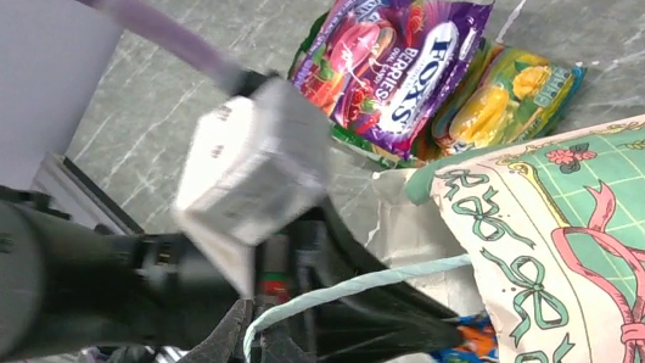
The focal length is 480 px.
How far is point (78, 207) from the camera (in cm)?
70.1
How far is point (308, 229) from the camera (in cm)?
19.0
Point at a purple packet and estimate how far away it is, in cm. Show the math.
Pixel: (388, 56)
Edge pixels: (348, 129), (421, 1)
Span in pixels = sqrt((421 - 348)^2 + (129 - 1)^2) = 147 px
Actual span: about 12.2 cm
Distance = focal length * actual span / span in pixels = 480 * 12.2 / 147 = 39.8 cm
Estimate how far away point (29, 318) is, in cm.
14.9
